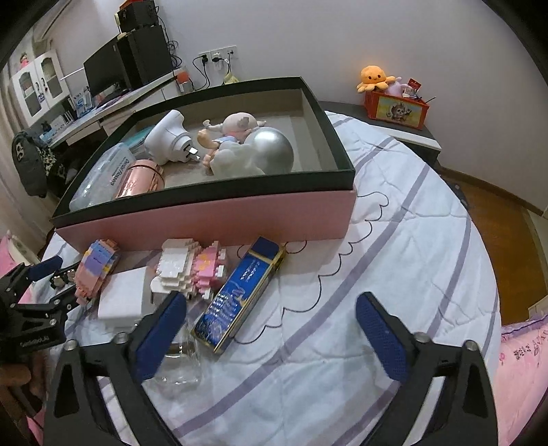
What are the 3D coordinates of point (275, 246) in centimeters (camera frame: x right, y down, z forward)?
(0.4, 0.7, 13.6)

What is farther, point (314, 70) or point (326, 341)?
point (314, 70)

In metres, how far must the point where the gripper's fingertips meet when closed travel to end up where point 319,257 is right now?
0.041

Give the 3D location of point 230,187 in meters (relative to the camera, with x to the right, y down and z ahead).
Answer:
(-0.021, -0.026, 0.111)

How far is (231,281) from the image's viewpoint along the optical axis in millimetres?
125

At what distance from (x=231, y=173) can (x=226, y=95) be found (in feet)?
0.669

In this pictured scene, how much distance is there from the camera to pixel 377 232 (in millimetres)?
145

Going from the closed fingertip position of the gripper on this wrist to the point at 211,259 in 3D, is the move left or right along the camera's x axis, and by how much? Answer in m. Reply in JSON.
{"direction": "left", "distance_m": 0.038}

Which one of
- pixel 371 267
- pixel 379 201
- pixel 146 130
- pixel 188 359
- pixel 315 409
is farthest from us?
pixel 146 130

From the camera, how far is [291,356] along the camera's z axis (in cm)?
10.6

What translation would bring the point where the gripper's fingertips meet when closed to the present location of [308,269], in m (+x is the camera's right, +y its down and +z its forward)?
(0.025, -0.014, 0.008)

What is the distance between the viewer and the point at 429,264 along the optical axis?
12.2 cm

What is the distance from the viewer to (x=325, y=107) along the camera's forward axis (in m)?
0.966

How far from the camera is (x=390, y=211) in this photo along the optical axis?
0.504 ft

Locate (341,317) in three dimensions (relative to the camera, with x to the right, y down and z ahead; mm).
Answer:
(43, 49, 115)

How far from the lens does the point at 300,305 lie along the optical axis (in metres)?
0.124

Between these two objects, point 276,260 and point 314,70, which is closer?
point 276,260

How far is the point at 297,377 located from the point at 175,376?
0.249 ft

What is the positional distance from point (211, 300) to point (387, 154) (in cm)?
22.6

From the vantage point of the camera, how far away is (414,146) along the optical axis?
78.2 cm

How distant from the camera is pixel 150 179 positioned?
0.513ft

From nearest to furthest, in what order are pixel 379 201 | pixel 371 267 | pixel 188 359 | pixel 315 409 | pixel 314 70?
1. pixel 315 409
2. pixel 188 359
3. pixel 371 267
4. pixel 379 201
5. pixel 314 70

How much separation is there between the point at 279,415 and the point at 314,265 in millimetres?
99

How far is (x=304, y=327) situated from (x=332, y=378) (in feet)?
0.118

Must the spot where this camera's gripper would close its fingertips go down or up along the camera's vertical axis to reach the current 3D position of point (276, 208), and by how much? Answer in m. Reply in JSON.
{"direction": "up", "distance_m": 0.052}

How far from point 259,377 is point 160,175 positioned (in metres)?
0.179

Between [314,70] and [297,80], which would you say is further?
[314,70]
